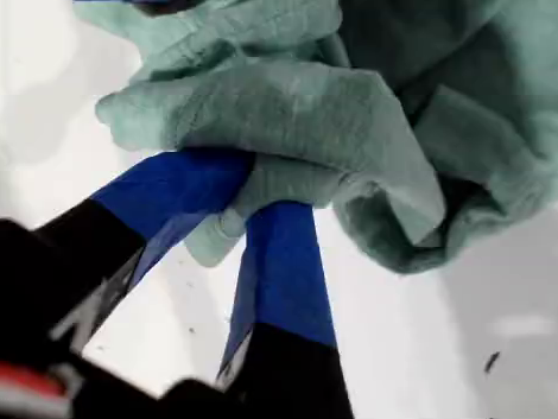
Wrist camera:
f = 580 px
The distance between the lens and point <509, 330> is 10.9 inches.
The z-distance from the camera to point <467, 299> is 11.1 inches.
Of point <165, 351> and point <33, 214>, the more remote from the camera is point <33, 214>.
